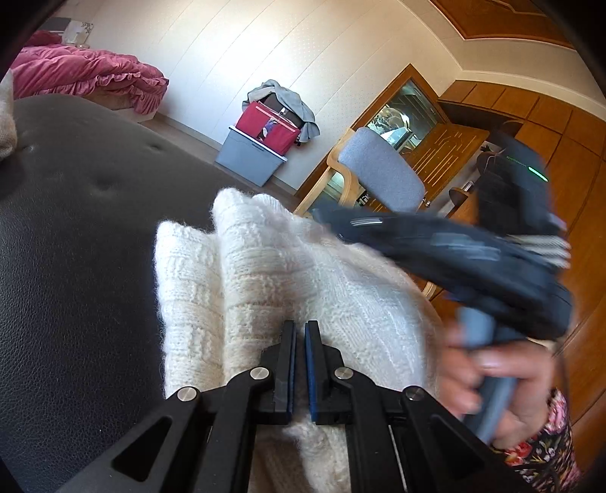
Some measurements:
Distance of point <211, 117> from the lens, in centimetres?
190.2 centimetres
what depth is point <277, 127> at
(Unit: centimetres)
170.1 centimetres
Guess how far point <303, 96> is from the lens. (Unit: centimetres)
189.2 centimetres
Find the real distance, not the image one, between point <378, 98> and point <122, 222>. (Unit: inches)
104.9 inches
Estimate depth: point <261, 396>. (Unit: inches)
3.0 inches
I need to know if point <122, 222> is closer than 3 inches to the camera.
No
